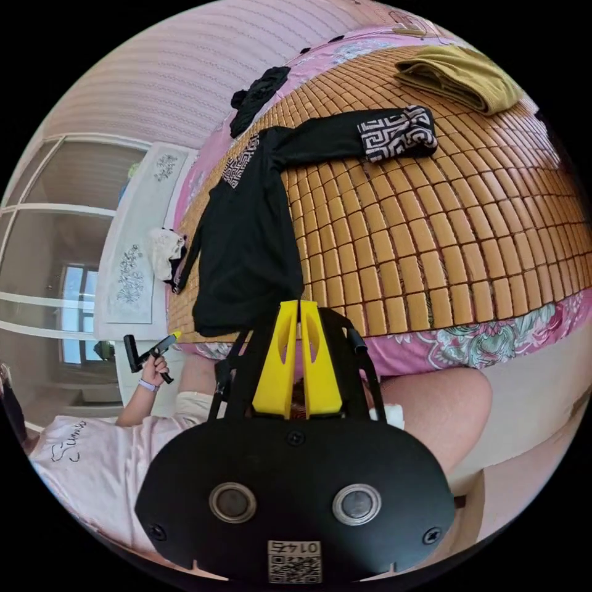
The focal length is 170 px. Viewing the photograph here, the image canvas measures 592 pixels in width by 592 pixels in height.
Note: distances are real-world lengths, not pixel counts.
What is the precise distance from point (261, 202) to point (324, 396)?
1.157 ft

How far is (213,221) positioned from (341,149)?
39.8cm

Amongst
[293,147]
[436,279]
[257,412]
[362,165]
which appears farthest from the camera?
[293,147]

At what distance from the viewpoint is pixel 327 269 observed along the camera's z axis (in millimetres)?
213

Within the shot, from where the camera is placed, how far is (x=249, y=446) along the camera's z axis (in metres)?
0.04

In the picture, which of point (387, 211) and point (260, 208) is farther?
point (260, 208)

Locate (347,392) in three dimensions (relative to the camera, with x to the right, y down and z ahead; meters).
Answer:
(0.021, 0.036, 0.062)

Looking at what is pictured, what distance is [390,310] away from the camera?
15.9 cm

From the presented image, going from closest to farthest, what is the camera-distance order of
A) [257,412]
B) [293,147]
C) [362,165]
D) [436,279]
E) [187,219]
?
[257,412] → [436,279] → [362,165] → [293,147] → [187,219]

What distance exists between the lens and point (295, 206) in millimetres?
260

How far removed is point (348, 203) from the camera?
195 millimetres

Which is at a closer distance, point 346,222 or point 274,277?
point 346,222

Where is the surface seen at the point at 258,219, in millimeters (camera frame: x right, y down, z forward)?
(-70, -161, 311)

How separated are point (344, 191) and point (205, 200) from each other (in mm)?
660

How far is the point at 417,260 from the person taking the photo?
0.14m

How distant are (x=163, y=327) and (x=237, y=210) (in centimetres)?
96.1

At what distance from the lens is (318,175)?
229mm

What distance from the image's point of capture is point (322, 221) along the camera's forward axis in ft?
0.73

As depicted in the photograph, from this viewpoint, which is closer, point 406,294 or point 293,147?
point 406,294

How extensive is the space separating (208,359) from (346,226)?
0.57 m

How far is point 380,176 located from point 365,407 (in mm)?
235

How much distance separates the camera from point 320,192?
22.6 cm

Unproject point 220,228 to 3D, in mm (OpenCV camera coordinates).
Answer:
(-197, -198, 416)
